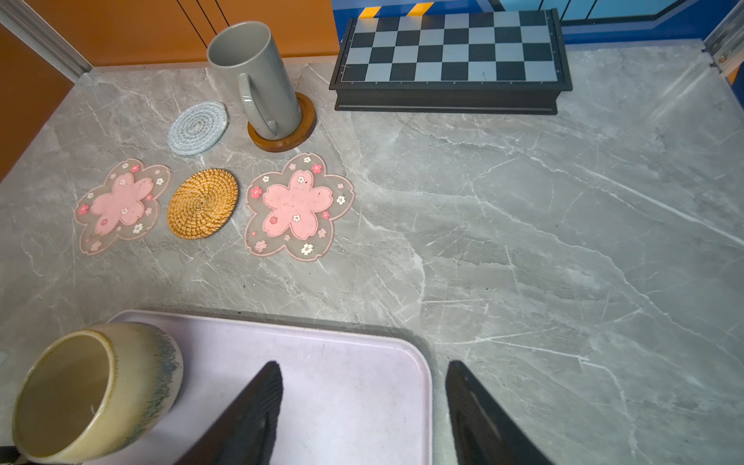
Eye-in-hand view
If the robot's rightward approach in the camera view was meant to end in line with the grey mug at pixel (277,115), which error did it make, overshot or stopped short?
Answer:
Overshot
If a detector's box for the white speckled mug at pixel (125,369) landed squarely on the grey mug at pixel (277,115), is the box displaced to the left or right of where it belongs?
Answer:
Right
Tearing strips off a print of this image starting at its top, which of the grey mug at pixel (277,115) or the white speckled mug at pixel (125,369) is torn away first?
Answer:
The grey mug
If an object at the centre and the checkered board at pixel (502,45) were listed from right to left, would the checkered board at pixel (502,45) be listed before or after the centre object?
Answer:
Before
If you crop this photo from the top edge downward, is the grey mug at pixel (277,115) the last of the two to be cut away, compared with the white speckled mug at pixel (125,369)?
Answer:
No
